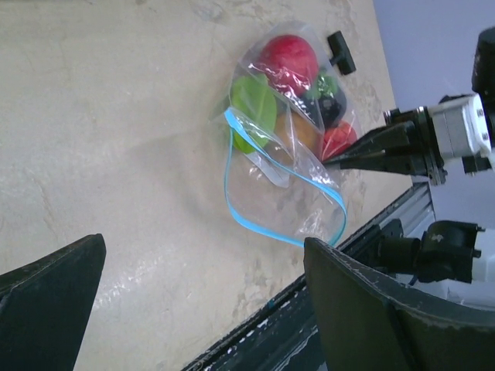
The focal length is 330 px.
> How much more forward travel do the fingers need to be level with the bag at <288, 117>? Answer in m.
0.232 m.
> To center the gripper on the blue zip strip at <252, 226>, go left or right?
Right.
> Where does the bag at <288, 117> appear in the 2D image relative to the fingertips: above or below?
Above.
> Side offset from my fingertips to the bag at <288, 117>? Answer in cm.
Right: 8.6 cm.
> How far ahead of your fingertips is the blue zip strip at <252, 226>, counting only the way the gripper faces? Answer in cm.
14.3 cm.
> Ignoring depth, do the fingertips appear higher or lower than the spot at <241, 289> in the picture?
Higher.
